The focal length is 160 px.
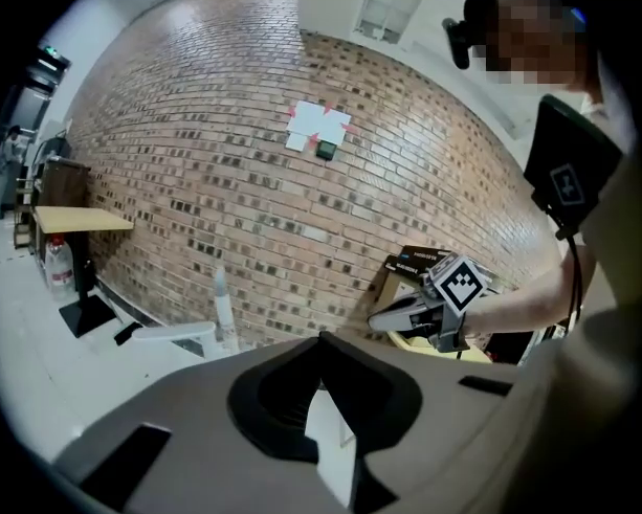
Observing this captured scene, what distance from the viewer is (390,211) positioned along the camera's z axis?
78.3 centimetres

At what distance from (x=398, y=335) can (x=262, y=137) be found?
44.21 inches

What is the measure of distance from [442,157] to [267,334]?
1531 mm

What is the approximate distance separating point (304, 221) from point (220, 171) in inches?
20.53

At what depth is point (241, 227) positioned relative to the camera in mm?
732

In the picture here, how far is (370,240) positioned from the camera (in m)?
0.797

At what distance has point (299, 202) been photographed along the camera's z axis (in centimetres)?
73.9

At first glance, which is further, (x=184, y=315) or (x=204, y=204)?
(x=184, y=315)

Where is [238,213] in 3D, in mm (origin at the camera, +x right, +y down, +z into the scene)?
(-413, -221, 720)

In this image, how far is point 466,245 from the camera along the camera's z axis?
2.827ft

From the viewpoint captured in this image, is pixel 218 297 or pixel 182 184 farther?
pixel 182 184

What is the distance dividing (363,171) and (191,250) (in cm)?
101.9

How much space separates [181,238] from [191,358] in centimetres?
77.5

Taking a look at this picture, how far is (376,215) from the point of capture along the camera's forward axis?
0.780 metres

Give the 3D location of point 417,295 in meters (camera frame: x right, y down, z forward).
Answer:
(0.170, 0.069, 0.250)

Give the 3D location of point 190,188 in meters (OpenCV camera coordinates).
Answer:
(-0.710, -0.372, 0.670)

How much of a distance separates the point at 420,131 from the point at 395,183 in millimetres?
438

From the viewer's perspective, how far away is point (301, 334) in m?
0.847

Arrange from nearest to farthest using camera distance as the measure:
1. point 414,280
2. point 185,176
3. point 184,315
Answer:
point 414,280 → point 185,176 → point 184,315

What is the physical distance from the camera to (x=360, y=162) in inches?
28.81

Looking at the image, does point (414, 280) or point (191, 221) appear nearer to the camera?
point (414, 280)

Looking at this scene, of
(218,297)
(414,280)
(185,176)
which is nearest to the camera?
(218,297)

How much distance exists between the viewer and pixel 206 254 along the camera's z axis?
73.4cm
